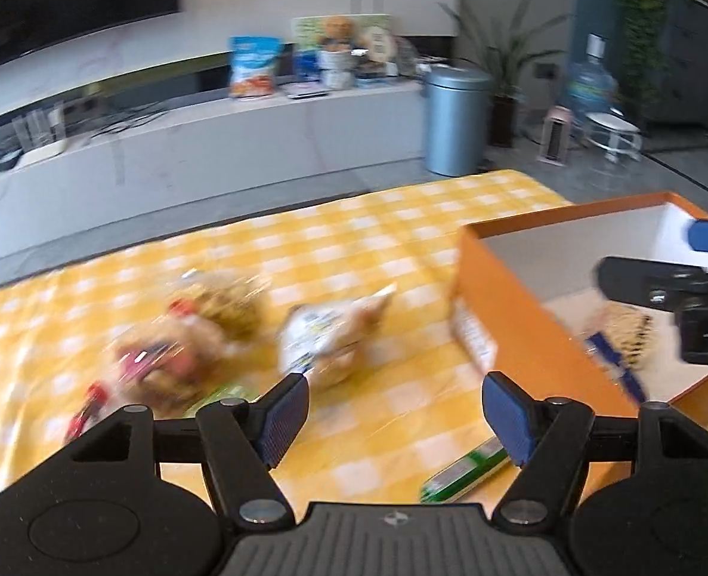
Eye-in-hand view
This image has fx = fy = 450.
Comparing point (x=451, y=162) with point (x=141, y=172), the object at greater depth is point (x=451, y=162).
The estimated depth of point (x=53, y=331) from the camera is forty-one centimetres.
Between point (x=463, y=409) and point (x=492, y=30), the object deeper in the scene is point (x=492, y=30).
